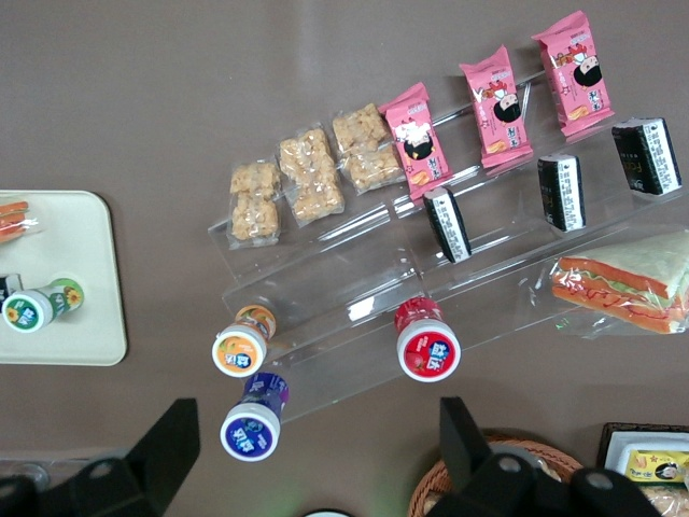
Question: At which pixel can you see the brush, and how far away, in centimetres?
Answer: I'd need a view that shows the brush, and this one doesn't.

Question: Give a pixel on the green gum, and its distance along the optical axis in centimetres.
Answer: (x=38, y=307), 53.2 cm

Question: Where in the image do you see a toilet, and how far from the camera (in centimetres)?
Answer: I don't see any toilet in this image.

